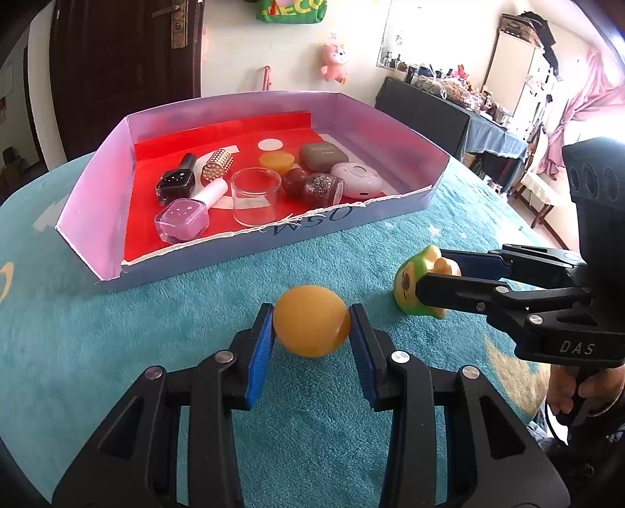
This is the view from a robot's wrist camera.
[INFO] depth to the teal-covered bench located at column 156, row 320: 126mm
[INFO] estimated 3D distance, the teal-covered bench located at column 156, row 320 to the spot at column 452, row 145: 1294mm
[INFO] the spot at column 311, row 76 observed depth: 1075mm
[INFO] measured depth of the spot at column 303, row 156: 256mm
